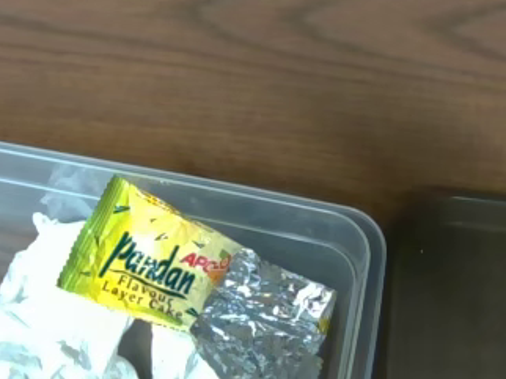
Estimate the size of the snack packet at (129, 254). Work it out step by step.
Physical size ≈ 6.5 cm
Edge pixels: (83, 228), (206, 298)
Apparent size = √((206 - 83)² + (298 - 228)²) = 142 px
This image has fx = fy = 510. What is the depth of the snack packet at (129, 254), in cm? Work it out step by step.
Distance = focal length × physical size / apparent size = 510 × 6.5 / 142 = 23.3 cm
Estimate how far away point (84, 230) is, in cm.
23.2
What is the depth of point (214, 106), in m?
0.367
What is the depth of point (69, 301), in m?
0.258
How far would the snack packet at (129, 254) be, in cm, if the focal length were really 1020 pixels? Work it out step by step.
Distance = focal length × physical size / apparent size = 1020 × 6.5 / 142 = 46.7 cm
